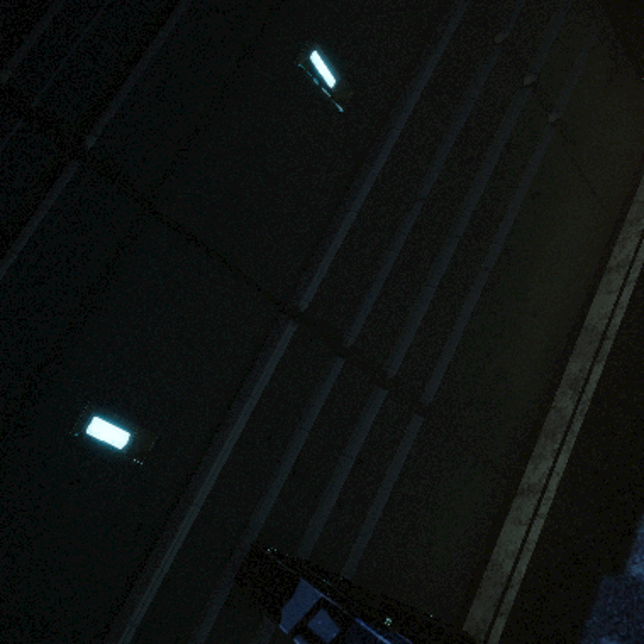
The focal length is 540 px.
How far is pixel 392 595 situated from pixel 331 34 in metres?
8.51

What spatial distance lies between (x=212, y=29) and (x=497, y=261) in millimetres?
5765

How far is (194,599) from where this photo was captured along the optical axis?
253 inches

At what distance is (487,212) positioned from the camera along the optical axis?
940 centimetres

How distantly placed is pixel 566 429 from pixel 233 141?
781 centimetres

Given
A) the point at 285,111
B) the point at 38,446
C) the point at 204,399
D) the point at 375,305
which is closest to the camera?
the point at 38,446

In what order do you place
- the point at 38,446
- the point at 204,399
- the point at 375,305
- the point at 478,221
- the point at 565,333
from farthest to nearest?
the point at 565,333, the point at 478,221, the point at 375,305, the point at 204,399, the point at 38,446

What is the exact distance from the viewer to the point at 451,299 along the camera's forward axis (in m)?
8.96

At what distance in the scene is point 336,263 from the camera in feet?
25.0

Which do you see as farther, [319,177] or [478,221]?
[478,221]

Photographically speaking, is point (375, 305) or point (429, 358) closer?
point (375, 305)

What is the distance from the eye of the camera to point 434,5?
8912 millimetres

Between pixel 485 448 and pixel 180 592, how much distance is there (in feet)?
19.5

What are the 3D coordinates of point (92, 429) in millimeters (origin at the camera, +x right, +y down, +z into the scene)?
(-2536, 1198, 5797)

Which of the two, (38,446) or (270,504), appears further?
(270,504)

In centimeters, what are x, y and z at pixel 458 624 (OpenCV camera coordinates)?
(244, 546, 945)

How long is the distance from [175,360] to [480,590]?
23.1ft

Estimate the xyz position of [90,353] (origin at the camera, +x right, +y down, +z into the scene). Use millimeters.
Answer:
(-2596, 366, 5954)

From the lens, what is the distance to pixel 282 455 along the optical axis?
739 centimetres

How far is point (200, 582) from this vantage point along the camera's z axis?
648 centimetres

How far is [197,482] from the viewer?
6.71 m

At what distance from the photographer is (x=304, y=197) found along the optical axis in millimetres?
7564

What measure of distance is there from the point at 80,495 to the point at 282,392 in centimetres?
272
